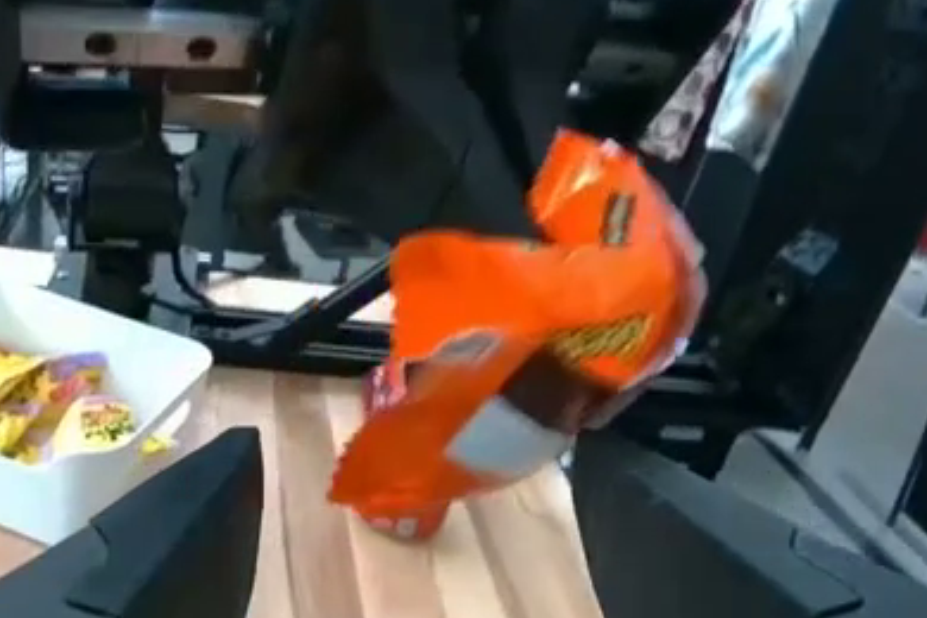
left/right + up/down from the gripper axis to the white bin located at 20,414 Left: 22.7 cm, down: 16.1 cm
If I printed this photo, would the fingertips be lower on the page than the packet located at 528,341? Yes
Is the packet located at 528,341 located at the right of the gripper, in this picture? Yes
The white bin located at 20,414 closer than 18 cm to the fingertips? No
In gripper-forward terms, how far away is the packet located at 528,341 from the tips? 1.0 cm
